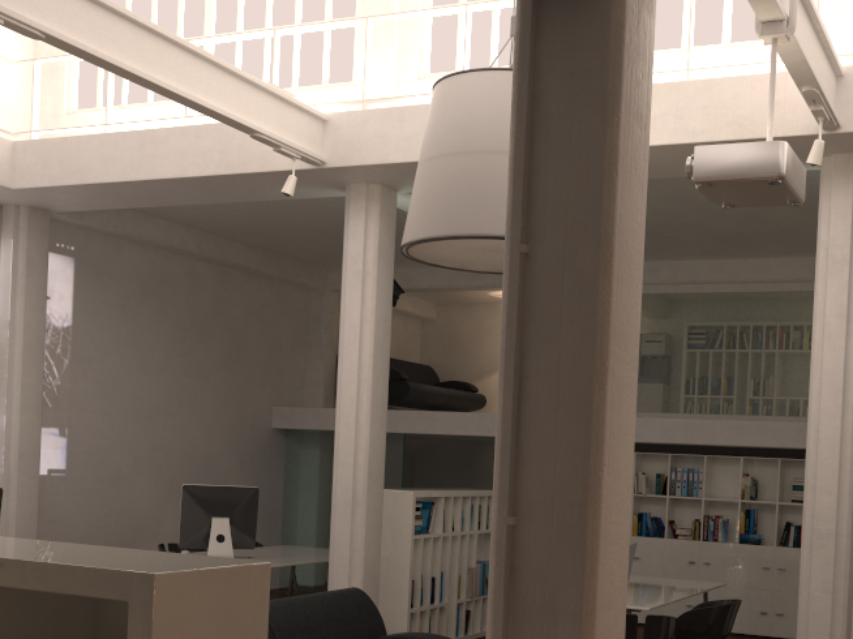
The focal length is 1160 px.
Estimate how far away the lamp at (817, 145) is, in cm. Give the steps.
Opposite edges: (823, 118), (808, 165)
Real size ~ 37.0 cm
Apparent size = sqrt((823 - 808)**2 + (165 - 118)**2) = 49 px
Distance from the camera = focal length * real size / apparent size = 1160 * 37.0 / 49 = 875.9 cm
